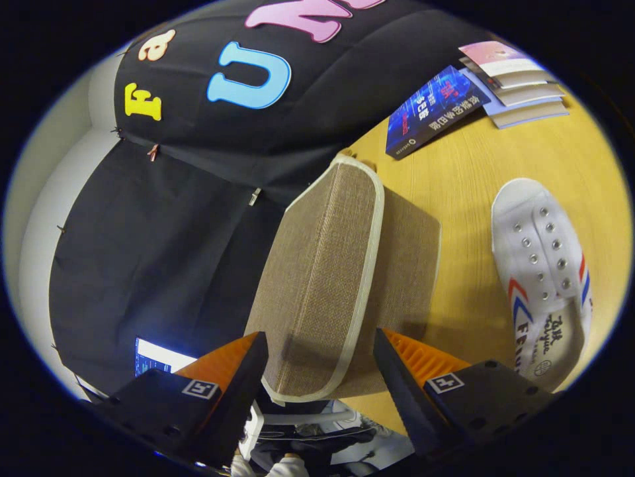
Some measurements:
Query: How far does the camera sit from pixel (415, 113)? [mm] Leave out the unit.
Result: 344
Query: In this image, which is closer: the storage box at (329, 278) or the table at (467, 179)?
Result: storage box
Query: What's nearer the camera in this picture, pixel (321, 159) or pixel (262, 118)?
Result: pixel (262, 118)
Query: How far is pixel (247, 303) from where the picture was taken? [mm] Leave out the unit.
Result: 978
Query: How far is pixel (217, 316) from me, looking through this camera? [mm] Leave out the unit.
Result: 909
Query: Please compute the straight-line distance between pixel (217, 316) and the storage box at (329, 278). [mm] Leave out the unit.
Result: 964
